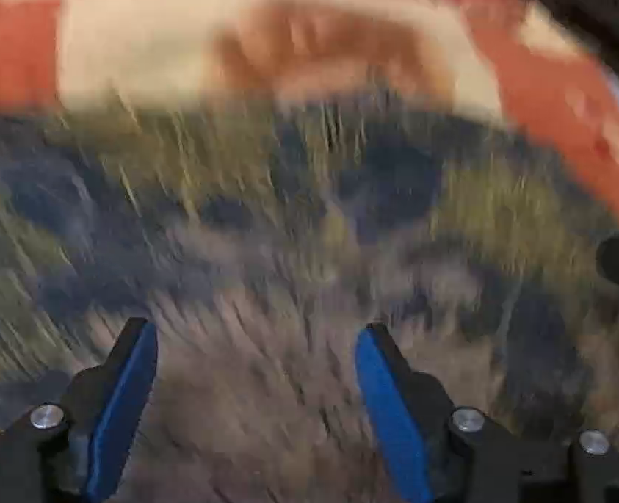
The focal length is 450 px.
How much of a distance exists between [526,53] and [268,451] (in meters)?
0.420

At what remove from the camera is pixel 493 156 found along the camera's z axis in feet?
0.796

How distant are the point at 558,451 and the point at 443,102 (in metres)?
0.224

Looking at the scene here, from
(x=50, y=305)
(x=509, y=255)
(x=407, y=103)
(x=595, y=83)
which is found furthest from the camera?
(x=595, y=83)

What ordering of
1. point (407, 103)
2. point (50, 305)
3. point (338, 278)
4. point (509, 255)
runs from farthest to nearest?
point (407, 103), point (509, 255), point (338, 278), point (50, 305)

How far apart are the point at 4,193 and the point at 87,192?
0.120ft

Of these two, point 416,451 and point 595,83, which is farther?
point 595,83

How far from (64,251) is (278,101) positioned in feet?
0.423

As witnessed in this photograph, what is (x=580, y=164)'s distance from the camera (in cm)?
31.9

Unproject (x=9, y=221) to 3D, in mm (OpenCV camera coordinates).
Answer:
(-117, -10, 148)

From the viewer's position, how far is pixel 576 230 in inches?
9.27

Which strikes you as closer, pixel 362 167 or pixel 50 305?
pixel 50 305

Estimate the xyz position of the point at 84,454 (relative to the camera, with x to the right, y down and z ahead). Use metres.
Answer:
(-0.038, 0.037, 0.066)

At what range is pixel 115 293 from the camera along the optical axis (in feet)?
0.490

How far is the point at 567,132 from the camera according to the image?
0.322 metres

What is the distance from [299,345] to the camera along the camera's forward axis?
15.7cm

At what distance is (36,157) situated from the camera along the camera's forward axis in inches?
6.36

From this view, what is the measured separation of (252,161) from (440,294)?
10.3cm

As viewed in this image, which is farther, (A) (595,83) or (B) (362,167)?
(A) (595,83)

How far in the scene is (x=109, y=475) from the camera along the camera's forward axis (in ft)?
0.228

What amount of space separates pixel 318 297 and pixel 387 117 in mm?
115

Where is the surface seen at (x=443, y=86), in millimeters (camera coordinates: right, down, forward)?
(86, -101, 261)

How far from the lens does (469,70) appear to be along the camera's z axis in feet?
0.937
